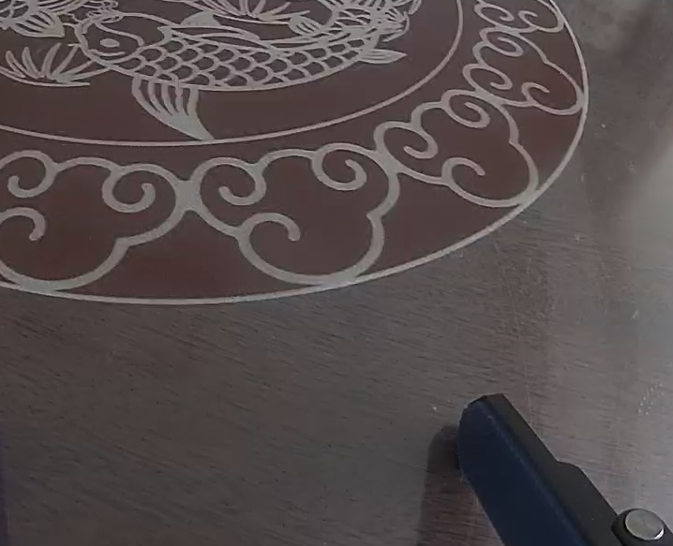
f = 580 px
The point at [134, 56] has a depth from the camera of 17.5 cm.
The actual distance between the point at [662, 493] and the point at [142, 308] is close to 13.9 cm.
Between the point at [360, 107] and the point at [142, 308], the greater distance from the camera belongs to the point at [360, 107].
A straight line from the point at [134, 56] to the point at [278, 316] would be 10.7 cm long.
Along the camera's viewing axis, the point at [278, 316] is 13.3 cm out.
Relative to the camera, the point at [247, 447] sits at a depth of 11.4 cm.
The picture puts the point at [662, 493] at a depth of 12.4 cm.
Between the point at [247, 447] and the point at [360, 107], the distance is 11.1 cm.
